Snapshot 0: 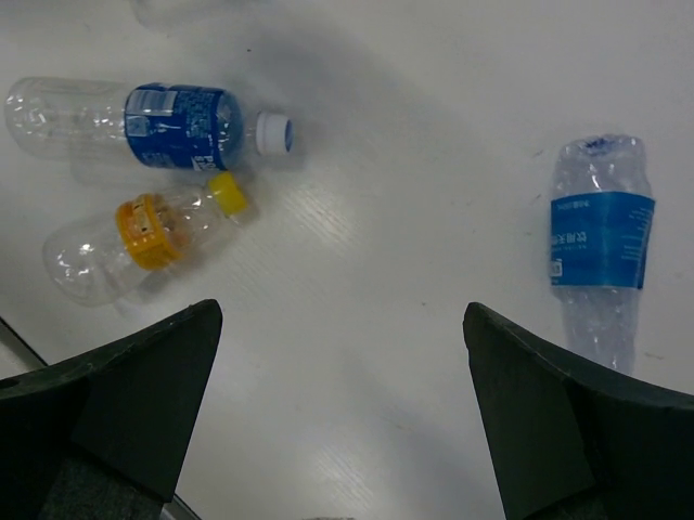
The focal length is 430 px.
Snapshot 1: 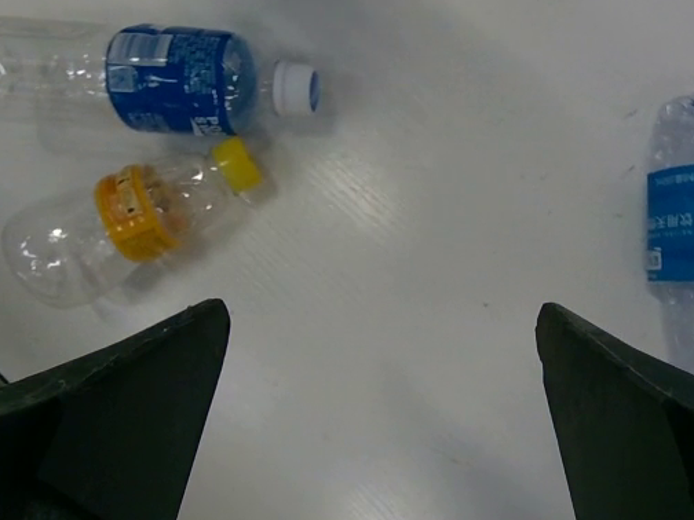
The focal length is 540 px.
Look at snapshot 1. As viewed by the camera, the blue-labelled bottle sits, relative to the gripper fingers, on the left.
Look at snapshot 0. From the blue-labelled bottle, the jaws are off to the right as seen in the photo.
